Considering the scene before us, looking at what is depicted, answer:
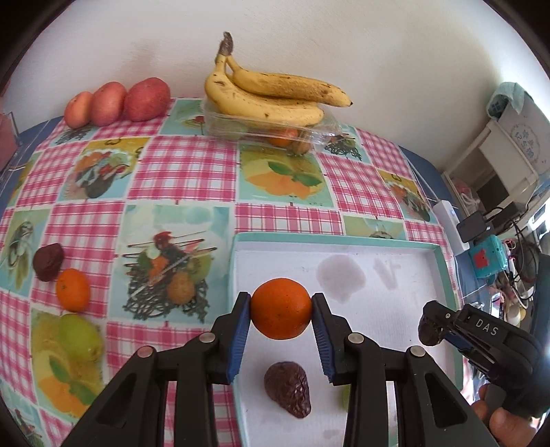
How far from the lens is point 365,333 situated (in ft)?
0.630

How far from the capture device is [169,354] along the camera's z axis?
65mm

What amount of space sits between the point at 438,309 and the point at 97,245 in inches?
13.85

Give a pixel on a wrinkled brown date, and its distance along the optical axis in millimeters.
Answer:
(289,389), 126 millimeters

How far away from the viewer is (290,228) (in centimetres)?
22.2

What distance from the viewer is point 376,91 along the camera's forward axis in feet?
1.058

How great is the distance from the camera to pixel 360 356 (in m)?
0.061

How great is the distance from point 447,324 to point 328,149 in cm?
30.8

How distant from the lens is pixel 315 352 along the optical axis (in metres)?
0.171

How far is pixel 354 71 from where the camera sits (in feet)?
0.940

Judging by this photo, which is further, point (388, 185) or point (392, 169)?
point (392, 169)

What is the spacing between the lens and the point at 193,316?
0.160m

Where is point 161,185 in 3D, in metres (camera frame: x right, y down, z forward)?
(-0.129, -0.062, 0.200)

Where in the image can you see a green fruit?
[81,337]

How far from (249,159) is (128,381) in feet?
0.848

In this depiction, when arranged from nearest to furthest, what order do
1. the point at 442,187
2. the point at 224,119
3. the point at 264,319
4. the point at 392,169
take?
the point at 264,319 → the point at 224,119 → the point at 392,169 → the point at 442,187

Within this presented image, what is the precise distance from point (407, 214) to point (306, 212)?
18.5 cm

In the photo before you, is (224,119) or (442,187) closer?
(224,119)

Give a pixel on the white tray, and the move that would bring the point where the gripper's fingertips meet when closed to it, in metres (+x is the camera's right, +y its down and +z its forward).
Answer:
(443, 275), offset (0.244, 0.015, 0.108)

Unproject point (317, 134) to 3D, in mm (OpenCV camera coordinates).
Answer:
(49, -134, 236)
